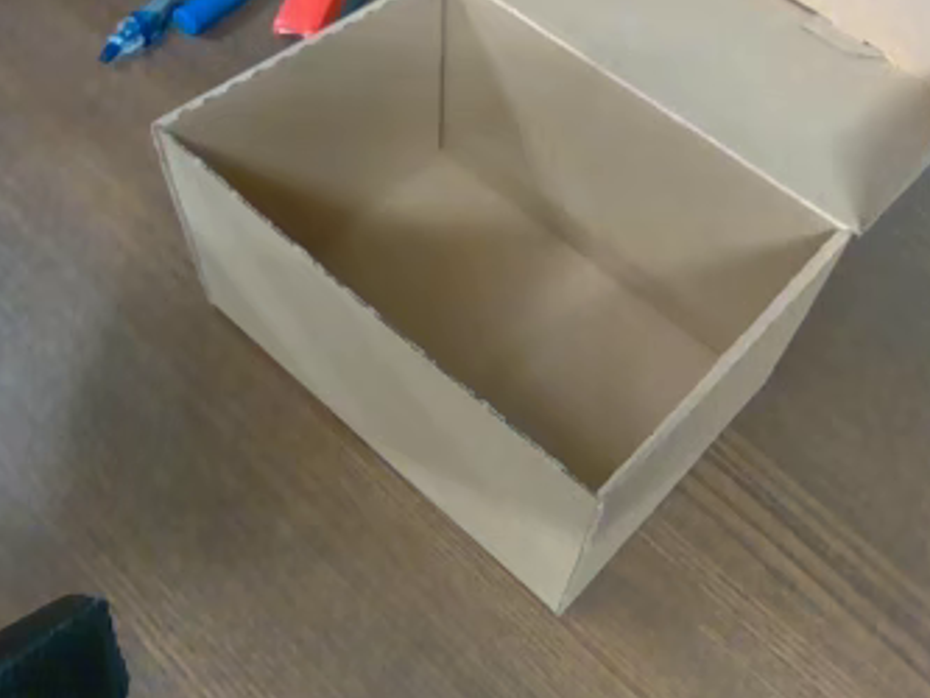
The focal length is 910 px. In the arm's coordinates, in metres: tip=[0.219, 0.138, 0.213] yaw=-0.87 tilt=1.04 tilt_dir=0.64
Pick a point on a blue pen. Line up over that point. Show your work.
Blue pen: pixel (138, 34)
Spot straight below the gripper: below the picture
Offset right in the picture ≈ -0.191 m
Offset up in the picture ≈ 0.344 m
Picture right, in the arm's axes = (cos(yaw), sin(yaw)) = (cos(-0.87), sin(-0.87)) = (0.645, -0.764)
Picture up, in the arm's axes = (-sin(yaw), cos(yaw)) = (0.764, 0.645)
Move = offset right · picture right + offset up · picture up = -0.191 · (0.645, -0.764) + 0.344 · (0.764, 0.645) = (0.140, 0.368) m
Target = tip + move = (0.219, 0.138) + (0.140, 0.368) = (0.359, 0.506) m
Length of the move = √(0.140² + 0.368²) = 0.394 m
Lined up already (within 0.02 m)? 0.394 ≥ 0.02, so no
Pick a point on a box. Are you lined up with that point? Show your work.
Box: pixel (529, 196)
Spot straight below the gripper: below the picture
Offset right in the picture ≈ 0.008 m
Offset up in the picture ≈ 0.251 m
Picture right, in the arm's axes = (cos(yaw), sin(yaw)) = (cos(-0.87), sin(-0.87)) = (0.645, -0.764)
Picture up, in the arm's axes = (-sin(yaw), cos(yaw)) = (0.764, 0.645)
Move = offset right · picture right + offset up · picture up = 0.008 · (0.645, -0.764) + 0.251 · (0.764, 0.645) = (0.197, 0.156) m
Target = tip + move = (0.219, 0.138) + (0.197, 0.156) = (0.416, 0.294) m
Length of the move = √(0.197² + 0.156²) = 0.251 m
Lined up (within 0.02 m)? 0.251 ≥ 0.02, so no
